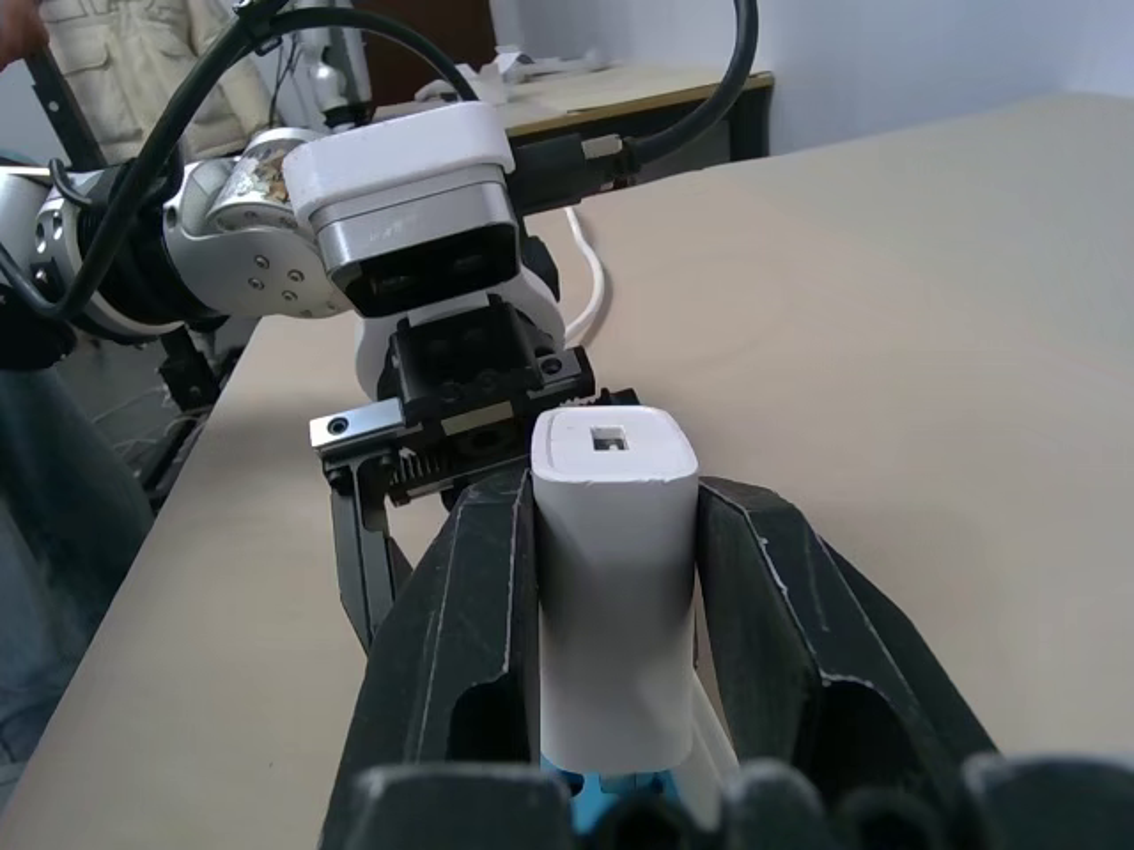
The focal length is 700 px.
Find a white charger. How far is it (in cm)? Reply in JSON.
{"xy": [615, 565], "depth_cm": 8.8}
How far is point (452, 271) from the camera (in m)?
0.153
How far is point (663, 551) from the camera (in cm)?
8.9
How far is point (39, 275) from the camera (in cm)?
24.5
